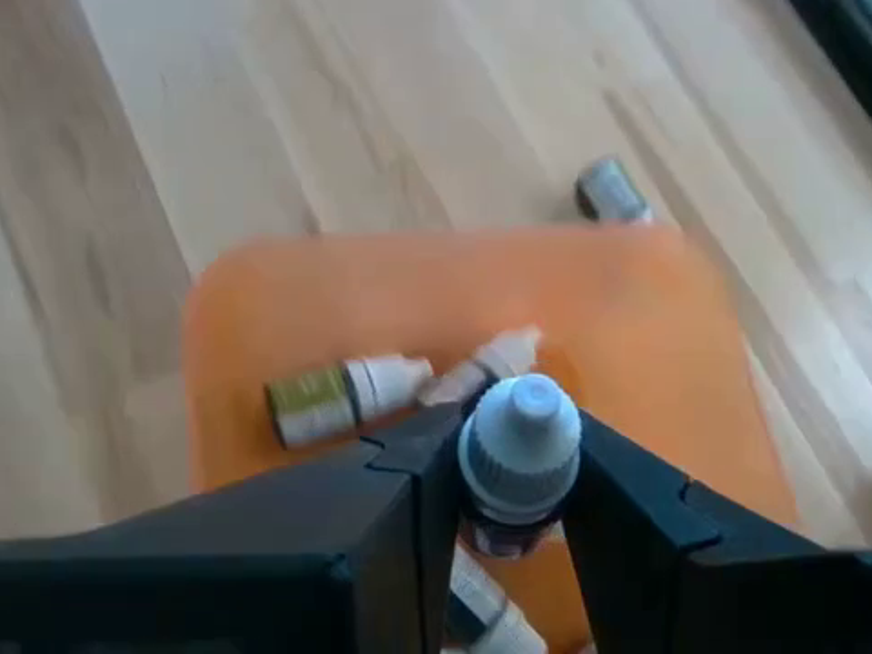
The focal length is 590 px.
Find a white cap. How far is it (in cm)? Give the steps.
Pixel: (387, 375)
Edge pixels: (355, 391), (431, 367)
Size in pixels = √((431 - 355)² + (391 - 367)²) = 80 px
True size ≈ 2.2 cm
Depth = focal length × true size / size in pixels = 590 × 2.2 / 80 = 16.2 cm
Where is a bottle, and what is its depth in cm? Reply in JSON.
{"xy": [522, 427], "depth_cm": 7.7}
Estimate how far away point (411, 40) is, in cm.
23.9
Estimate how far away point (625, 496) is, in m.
0.071
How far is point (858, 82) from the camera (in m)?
0.300
